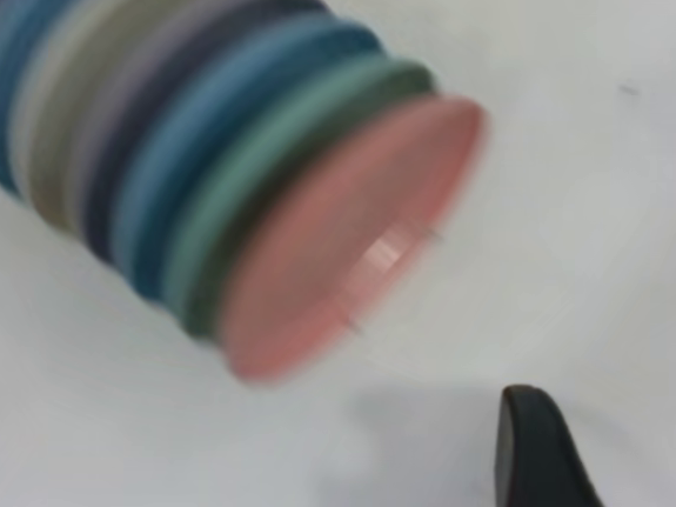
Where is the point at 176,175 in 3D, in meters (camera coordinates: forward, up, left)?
(0.345, 0.037, 0.076)

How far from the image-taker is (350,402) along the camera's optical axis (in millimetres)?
492

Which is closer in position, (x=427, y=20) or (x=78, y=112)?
(x=78, y=112)

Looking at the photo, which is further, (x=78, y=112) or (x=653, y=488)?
(x=653, y=488)

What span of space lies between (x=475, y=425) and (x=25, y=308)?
336 mm

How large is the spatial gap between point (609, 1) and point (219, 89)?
0.32 metres

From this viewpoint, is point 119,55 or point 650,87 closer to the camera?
point 119,55

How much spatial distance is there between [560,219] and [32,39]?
339mm

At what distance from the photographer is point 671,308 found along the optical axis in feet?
1.55

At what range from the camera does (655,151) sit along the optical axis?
1.617 feet

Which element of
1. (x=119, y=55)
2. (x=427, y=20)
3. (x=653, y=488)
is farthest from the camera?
(x=427, y=20)

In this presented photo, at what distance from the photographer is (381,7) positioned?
1.780 feet

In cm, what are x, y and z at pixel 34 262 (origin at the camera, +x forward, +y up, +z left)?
(54.6, -0.7, 22.5)

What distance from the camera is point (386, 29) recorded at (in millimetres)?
539

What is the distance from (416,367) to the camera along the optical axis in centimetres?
49.0

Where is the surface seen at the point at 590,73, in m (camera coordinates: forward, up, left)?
(0.510, 0.127, -0.178)

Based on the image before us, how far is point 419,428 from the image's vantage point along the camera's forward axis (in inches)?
18.97

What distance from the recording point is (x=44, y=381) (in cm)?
52.8

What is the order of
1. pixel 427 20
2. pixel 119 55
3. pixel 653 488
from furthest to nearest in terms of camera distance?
pixel 427 20 > pixel 653 488 > pixel 119 55

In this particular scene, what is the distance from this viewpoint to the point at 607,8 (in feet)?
1.69

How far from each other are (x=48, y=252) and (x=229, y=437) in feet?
0.64

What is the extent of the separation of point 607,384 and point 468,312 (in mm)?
101

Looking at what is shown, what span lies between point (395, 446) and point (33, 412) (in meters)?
0.26
